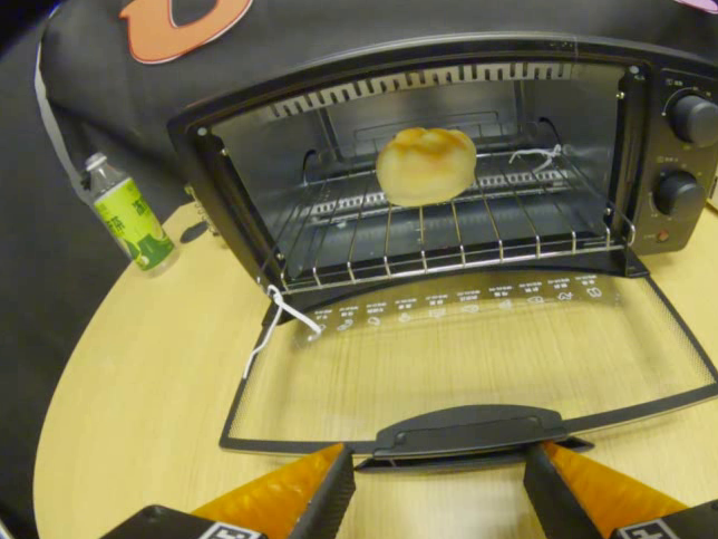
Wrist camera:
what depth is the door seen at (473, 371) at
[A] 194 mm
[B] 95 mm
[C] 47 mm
[A]
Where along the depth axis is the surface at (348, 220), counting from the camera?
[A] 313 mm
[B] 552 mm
[A]
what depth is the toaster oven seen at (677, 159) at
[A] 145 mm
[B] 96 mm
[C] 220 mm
[A]
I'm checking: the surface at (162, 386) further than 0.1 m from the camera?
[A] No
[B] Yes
[B]
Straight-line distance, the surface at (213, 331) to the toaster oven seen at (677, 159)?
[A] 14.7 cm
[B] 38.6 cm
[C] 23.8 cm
[B]
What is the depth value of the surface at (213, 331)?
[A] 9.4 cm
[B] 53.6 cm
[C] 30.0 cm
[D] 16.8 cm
[C]
